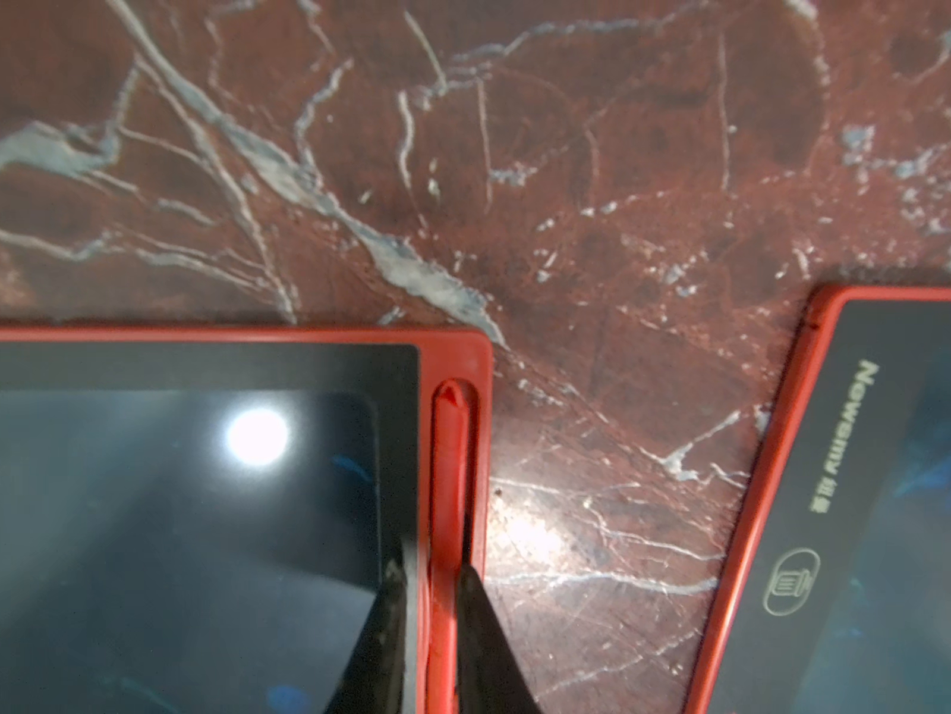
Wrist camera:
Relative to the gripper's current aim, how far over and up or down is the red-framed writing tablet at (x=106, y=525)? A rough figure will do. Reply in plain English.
Needs 72 millimetres left and 17 millimetres up to point at the red-framed writing tablet at (x=106, y=525).
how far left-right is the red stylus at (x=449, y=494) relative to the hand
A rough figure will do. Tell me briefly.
Estimate: 5 millimetres right.
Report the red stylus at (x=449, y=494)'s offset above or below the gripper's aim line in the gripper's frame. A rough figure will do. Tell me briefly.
Estimate: 21 millimetres up.
